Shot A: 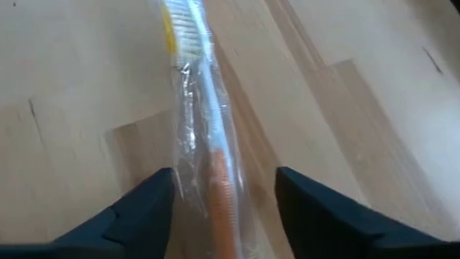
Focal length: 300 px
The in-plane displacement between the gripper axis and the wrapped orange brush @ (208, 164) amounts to 0.8 centimeters to the left and 0.8 centimeters up.
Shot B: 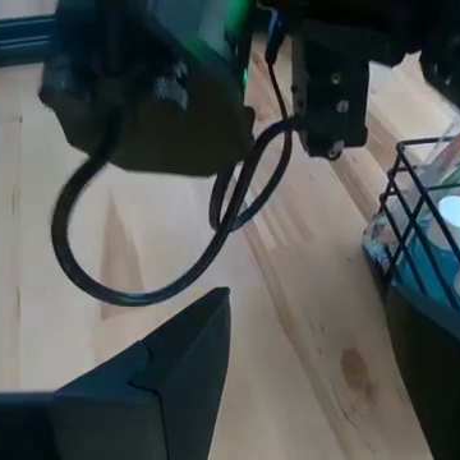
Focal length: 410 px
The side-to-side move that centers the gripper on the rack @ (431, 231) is 7.4 centimeters to the right.
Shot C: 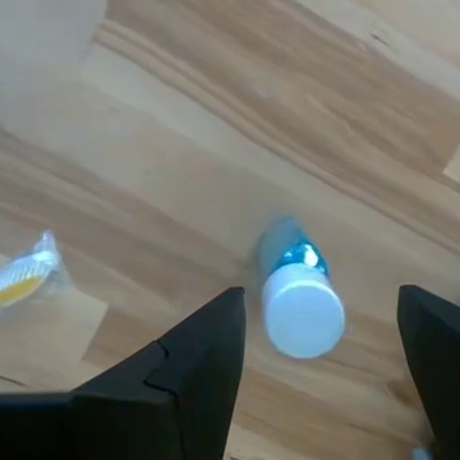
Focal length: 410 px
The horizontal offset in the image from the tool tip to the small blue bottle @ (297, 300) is 0.9 centimeters to the left.
